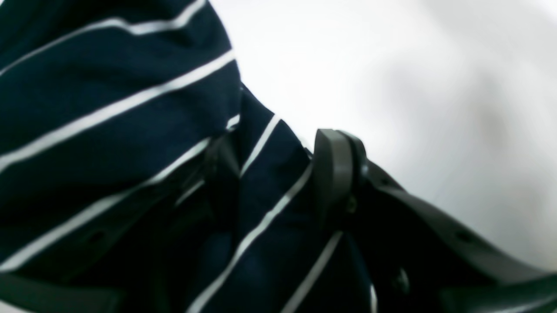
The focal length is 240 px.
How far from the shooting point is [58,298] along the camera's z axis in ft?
0.135
